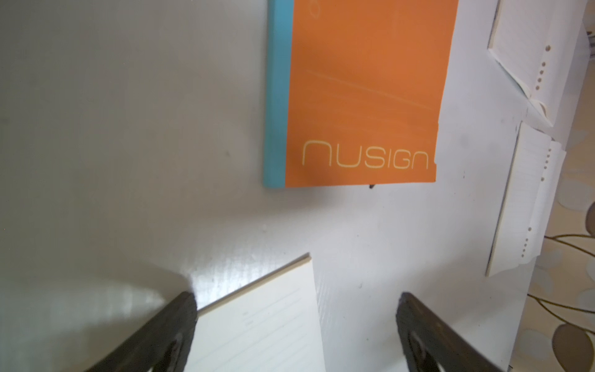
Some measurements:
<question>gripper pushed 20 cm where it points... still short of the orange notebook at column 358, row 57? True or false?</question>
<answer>false</answer>
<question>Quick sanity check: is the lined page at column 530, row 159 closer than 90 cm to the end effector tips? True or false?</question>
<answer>true</answer>
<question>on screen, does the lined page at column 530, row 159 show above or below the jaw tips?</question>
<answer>above</answer>
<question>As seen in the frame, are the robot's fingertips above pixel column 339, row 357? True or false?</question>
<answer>true</answer>
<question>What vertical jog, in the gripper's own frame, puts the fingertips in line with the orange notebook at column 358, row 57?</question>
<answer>up: 9.6 cm</answer>
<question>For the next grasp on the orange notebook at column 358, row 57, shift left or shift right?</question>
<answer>right</answer>
